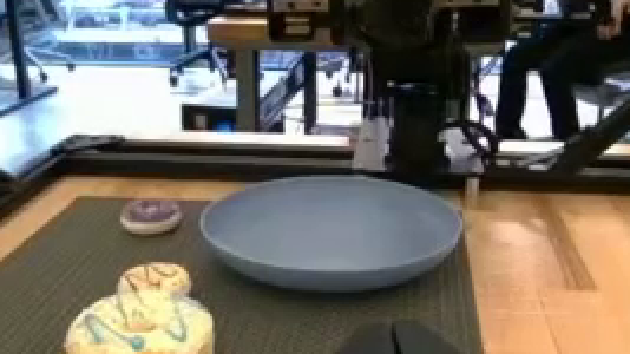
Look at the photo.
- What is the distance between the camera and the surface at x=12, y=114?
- It's about 434.4 centimetres away.
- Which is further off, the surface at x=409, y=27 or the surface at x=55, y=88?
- Farther: the surface at x=55, y=88
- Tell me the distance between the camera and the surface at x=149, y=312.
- Somewhere near 44.9 centimetres.
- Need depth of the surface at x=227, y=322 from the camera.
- Depth: 49.5 centimetres.
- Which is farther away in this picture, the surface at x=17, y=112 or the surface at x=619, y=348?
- The farther one is the surface at x=17, y=112.
